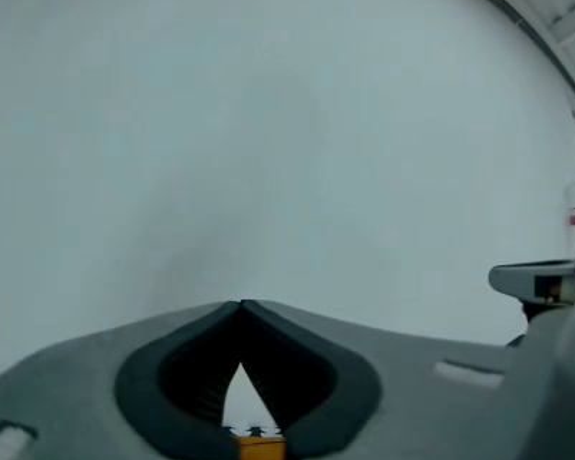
| camera-to-point (346, 128) distance | 46.7 centimeters |
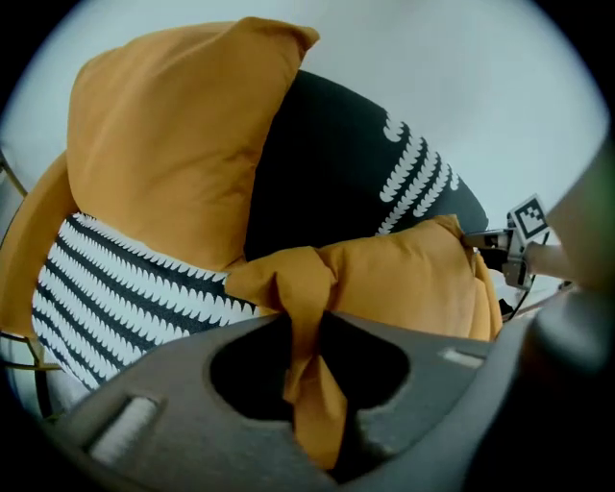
| camera-to-point (191, 262) distance | 19.8 centimeters |
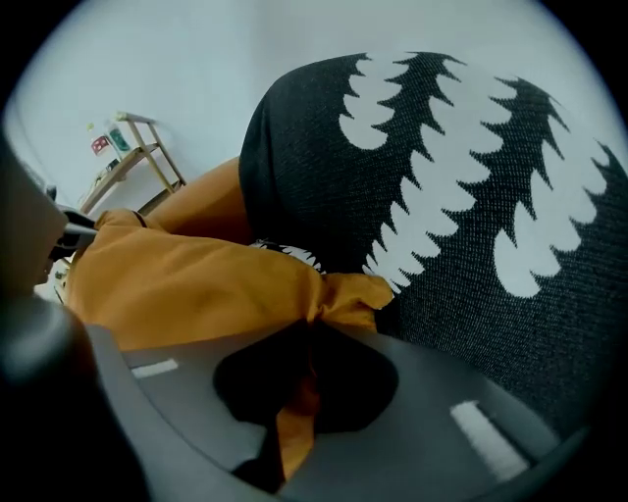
| camera-to-point (337, 193) distance | 13.2 centimeters |
